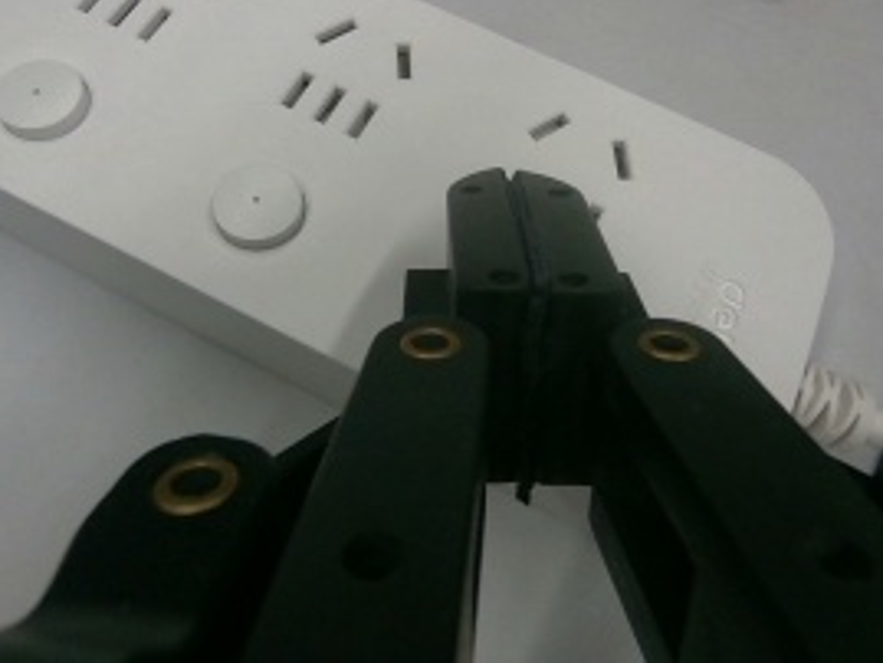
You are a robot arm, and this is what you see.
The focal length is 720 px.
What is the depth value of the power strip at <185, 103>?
121 mm
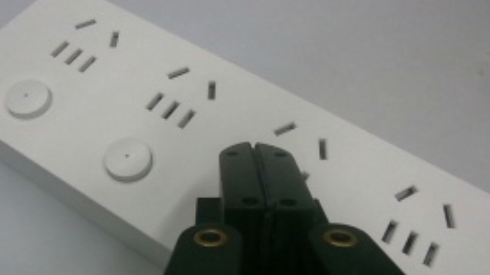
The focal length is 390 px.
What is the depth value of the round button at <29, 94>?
129 mm
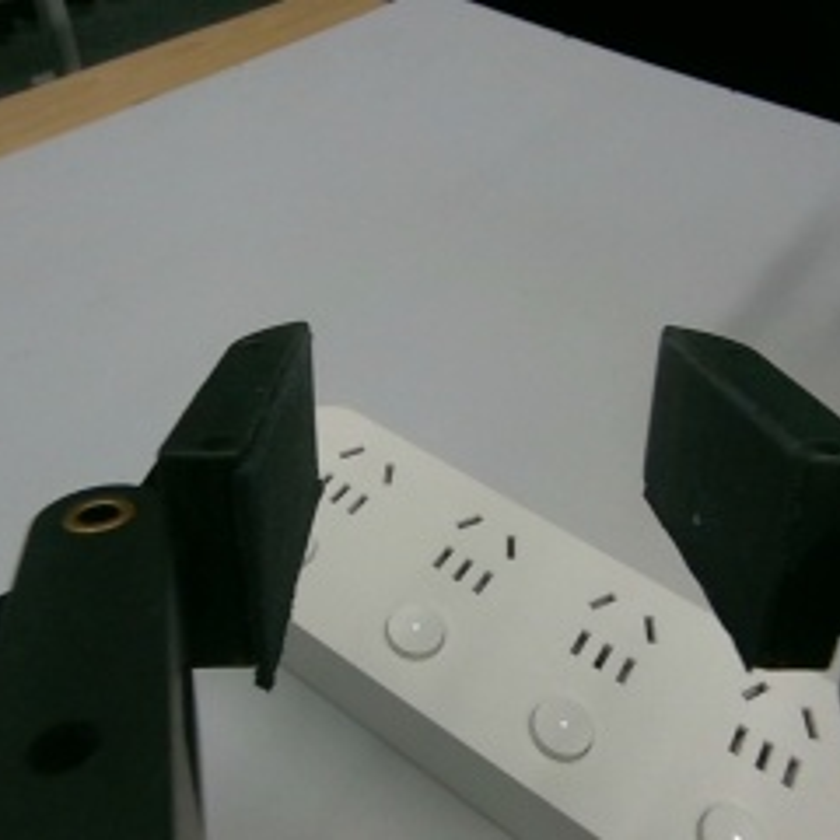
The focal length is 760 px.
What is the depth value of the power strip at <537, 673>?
188 mm
